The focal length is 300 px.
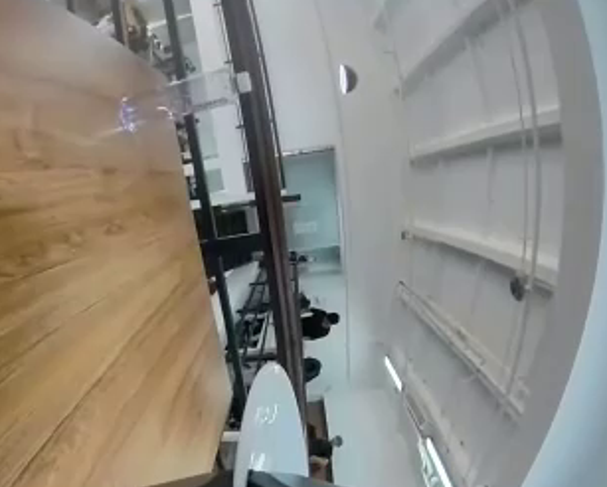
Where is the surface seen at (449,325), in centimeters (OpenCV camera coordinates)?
(219.9, 111.3, 420.3)

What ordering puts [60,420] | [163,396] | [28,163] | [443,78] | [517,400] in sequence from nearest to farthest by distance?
[60,420]
[28,163]
[163,396]
[517,400]
[443,78]

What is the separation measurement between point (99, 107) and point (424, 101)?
508.4 centimetres

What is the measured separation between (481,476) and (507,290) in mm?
2248

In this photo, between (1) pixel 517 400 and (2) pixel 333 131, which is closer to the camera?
(1) pixel 517 400

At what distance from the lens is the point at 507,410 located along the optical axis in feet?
8.524

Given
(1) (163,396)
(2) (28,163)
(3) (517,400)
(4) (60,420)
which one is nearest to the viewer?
(4) (60,420)

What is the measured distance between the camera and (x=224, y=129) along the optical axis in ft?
16.136

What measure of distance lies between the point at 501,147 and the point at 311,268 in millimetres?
3357

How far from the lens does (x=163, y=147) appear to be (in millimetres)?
635

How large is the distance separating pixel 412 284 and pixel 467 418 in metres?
2.485

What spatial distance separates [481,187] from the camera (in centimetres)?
372.9

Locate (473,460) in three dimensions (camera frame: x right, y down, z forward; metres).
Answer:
(2.336, 2.579, 3.006)

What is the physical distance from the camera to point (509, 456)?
95.60 inches

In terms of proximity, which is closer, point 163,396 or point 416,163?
point 163,396

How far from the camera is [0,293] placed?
18.2 cm

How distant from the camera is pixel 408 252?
17.771 feet

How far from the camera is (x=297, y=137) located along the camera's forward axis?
5429 millimetres

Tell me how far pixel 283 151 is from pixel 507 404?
5.006 meters

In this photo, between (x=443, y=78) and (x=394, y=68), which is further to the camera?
(x=394, y=68)

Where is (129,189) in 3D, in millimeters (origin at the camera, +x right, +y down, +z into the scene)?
(-285, -104, 459)

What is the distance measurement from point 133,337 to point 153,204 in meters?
0.272

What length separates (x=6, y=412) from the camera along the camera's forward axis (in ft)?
0.485
